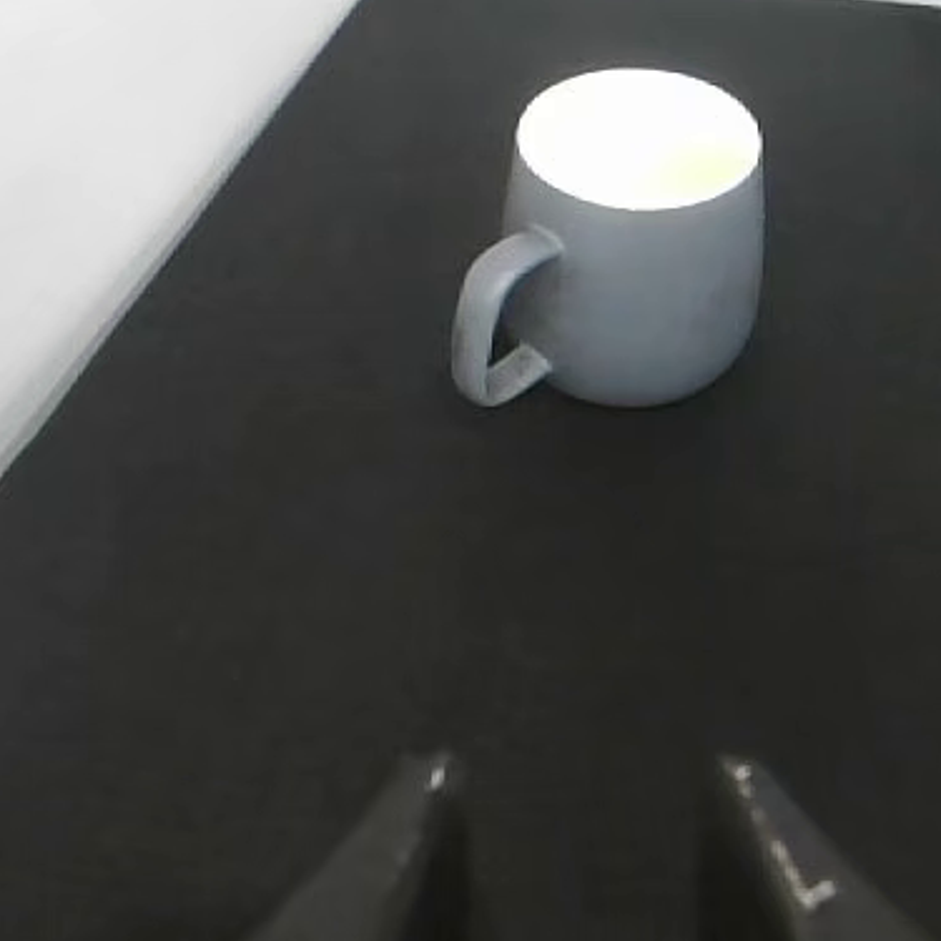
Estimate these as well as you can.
Which side of the frame, right or left, holds the cup?
[a] left
[b] right
b
Hit the cup from its right side, as seen in the image: would it move toward the picture's middle?
[a] yes
[b] no
a
